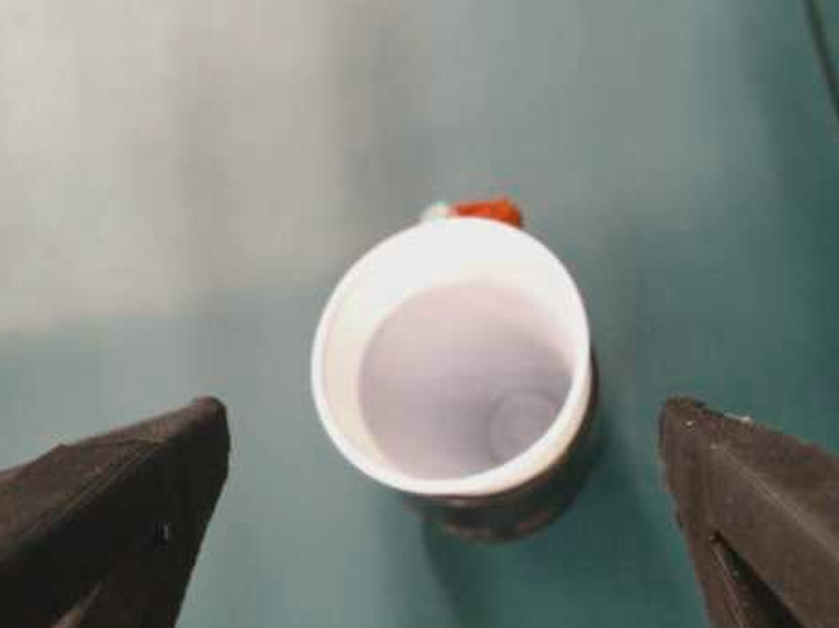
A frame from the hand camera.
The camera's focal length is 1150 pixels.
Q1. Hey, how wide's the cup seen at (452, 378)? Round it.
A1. 8 centimetres.

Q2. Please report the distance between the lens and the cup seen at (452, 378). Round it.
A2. 37 centimetres.

